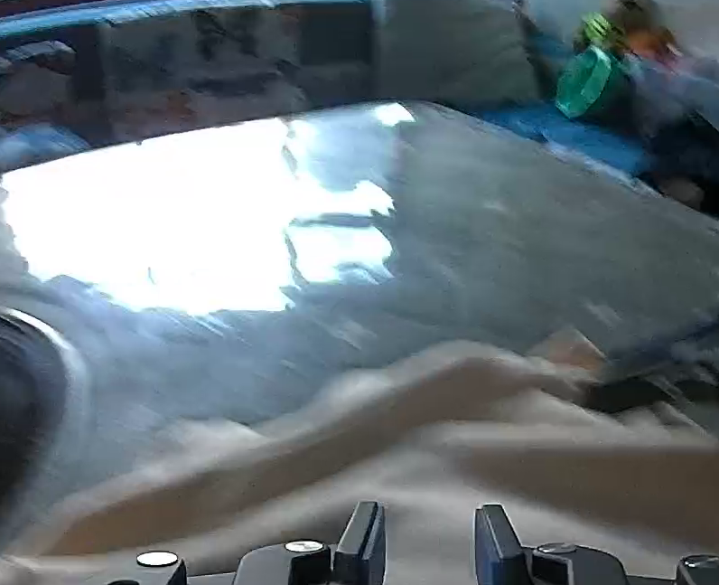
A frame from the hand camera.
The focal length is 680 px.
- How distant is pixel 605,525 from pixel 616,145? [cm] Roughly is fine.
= 179
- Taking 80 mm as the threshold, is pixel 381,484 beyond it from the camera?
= Yes.
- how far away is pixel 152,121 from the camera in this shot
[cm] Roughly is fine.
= 174
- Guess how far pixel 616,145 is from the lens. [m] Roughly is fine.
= 1.78
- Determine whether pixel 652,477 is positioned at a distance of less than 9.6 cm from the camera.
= No.
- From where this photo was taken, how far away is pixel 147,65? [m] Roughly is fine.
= 1.71
